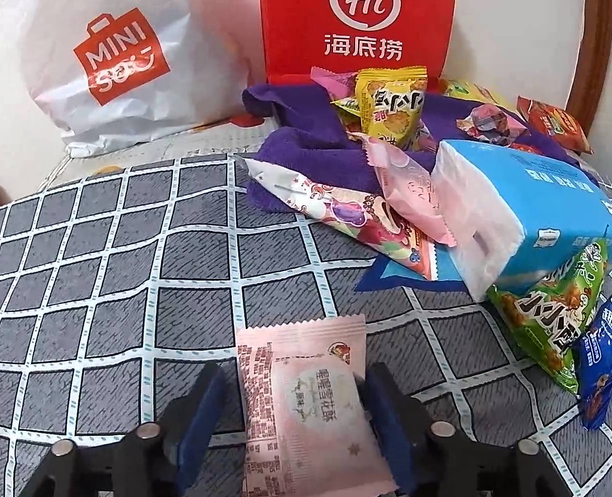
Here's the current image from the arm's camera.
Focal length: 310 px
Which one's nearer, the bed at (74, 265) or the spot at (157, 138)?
The bed at (74, 265).

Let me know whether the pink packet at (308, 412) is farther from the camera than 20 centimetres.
No.

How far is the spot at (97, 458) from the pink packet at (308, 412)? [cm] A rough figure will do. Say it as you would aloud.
Seven centimetres.

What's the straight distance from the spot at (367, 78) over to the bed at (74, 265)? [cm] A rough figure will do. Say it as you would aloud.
Twenty-five centimetres.

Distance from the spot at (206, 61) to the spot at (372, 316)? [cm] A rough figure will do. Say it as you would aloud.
Thirty centimetres.

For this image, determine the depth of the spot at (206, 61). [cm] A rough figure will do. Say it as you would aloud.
Twenty-seven centimetres.

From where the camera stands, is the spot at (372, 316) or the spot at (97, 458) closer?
The spot at (97, 458).

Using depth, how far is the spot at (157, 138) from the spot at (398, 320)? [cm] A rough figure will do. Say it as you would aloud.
Thirty-two centimetres.

